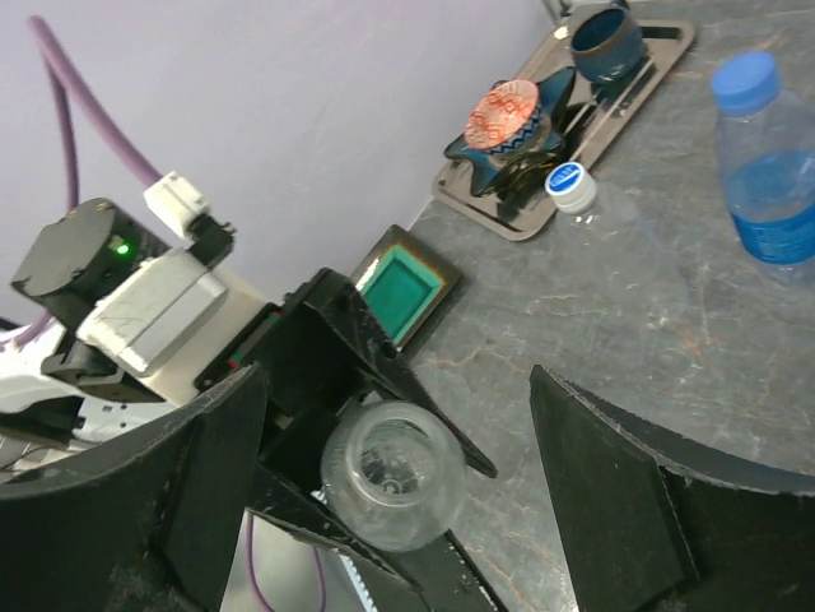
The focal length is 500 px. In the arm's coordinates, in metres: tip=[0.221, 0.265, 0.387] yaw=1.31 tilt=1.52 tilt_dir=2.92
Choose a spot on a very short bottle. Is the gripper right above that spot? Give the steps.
Very short bottle: at (604, 236)
Spot straight below the gripper: (706, 557)
Offset right in the picture ≈ 0.032 m (measured in the arm's xy plane; from this camera angle, the point appears left of the landing spot)
Offset up in the picture ≈ 0.198 m
Picture right, in the arm's axes = (cos(yaw), sin(yaw)) = (cos(1.31), sin(1.31)) = (0.258, 0.966)
Picture up, in the arm's axes = (-sin(yaw), cos(yaw)) = (-0.966, 0.258)
Move = offset right · picture right + offset up · picture up = 0.032 · (0.258, 0.966) + 0.198 · (-0.966, 0.258) = (-0.183, 0.082) m
Goal = tip + move = (0.221, 0.265) + (-0.183, 0.082) = (0.038, 0.347) m
Length of the move = √((-0.183)² + 0.082²) = 0.201 m
Lined up (within 0.02 m)? 0.201 ≥ 0.02, so no
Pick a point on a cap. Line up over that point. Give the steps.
Cap: at (745, 83)
Spot straight below the gripper: (706, 557)
Offset right in the picture ≈ 0.144 m
Offset up in the picture ≈ 0.204 m
Picture right, in the arm's axes = (cos(yaw), sin(yaw)) = (cos(1.31), sin(1.31)) = (0.258, 0.966)
Picture up, in the arm's axes = (-sin(yaw), cos(yaw)) = (-0.966, 0.258)
Move = offset right · picture right + offset up · picture up = 0.144 · (0.258, 0.966) + 0.204 · (-0.966, 0.258) = (-0.160, 0.192) m
Goal = tip + move = (0.221, 0.265) + (-0.160, 0.192) = (0.061, 0.457) m
Length of the move = √((-0.160)² + 0.192²) = 0.250 m
Lined up before the move (within 0.02 m)? 0.250 ≥ 0.02, so no
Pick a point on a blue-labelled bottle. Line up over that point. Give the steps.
Blue-labelled bottle: at (765, 126)
Spot straight below the gripper: (706, 557)
Offset right in the picture ≈ 0.147 m
Offset up in the picture ≈ 0.197 m
Picture right, in the arm's axes = (cos(yaw), sin(yaw)) = (cos(1.31), sin(1.31)) = (0.258, 0.966)
Picture up, in the arm's axes = (-sin(yaw), cos(yaw)) = (-0.966, 0.258)
Move = offset right · picture right + offset up · picture up = 0.147 · (0.258, 0.966) + 0.197 · (-0.966, 0.258) = (-0.152, 0.193) m
Goal = tip + move = (0.221, 0.265) + (-0.152, 0.193) = (0.069, 0.458) m
Length of the move = √((-0.152)² + 0.193²) = 0.246 m
Lined up before the move (within 0.02 m)? 0.246 ≥ 0.02, so no
